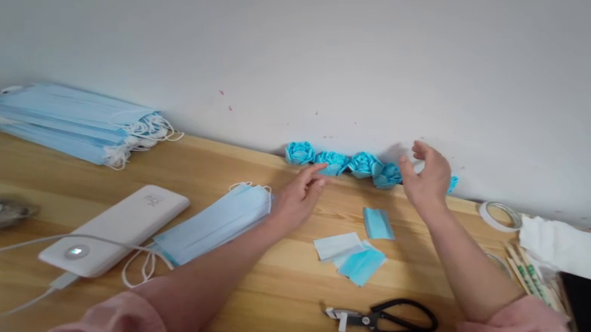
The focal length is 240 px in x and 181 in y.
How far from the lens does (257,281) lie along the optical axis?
0.30m

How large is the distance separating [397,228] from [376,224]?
0.07m

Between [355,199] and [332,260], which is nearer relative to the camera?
[332,260]

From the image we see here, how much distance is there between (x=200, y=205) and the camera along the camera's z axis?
0.38 m

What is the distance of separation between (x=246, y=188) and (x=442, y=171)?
0.31 m

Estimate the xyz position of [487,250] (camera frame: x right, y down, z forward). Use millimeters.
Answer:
(356, 208, 376)

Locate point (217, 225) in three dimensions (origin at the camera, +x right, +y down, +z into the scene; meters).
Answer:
(-0.110, 0.116, 0.353)

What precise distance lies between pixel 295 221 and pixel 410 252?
0.25 m

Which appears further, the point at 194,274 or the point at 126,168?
the point at 126,168

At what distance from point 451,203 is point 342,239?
27.1cm

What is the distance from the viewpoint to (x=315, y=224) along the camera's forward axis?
0.38m

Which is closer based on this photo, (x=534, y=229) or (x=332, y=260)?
(x=332, y=260)

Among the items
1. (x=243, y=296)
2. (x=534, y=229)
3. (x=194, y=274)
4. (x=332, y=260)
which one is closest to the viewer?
(x=194, y=274)

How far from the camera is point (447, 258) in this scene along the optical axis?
0.28m

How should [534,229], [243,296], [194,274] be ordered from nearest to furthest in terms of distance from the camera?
1. [194,274]
2. [243,296]
3. [534,229]

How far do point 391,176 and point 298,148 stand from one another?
19.2cm

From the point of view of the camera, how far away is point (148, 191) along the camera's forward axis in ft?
1.19

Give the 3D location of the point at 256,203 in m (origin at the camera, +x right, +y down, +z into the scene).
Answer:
(-0.061, 0.081, 0.388)

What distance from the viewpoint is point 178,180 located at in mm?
418

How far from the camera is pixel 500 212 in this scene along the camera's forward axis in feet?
1.49

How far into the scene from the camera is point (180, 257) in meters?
0.32

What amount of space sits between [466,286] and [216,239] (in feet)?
1.10

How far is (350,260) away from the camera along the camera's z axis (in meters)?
0.33
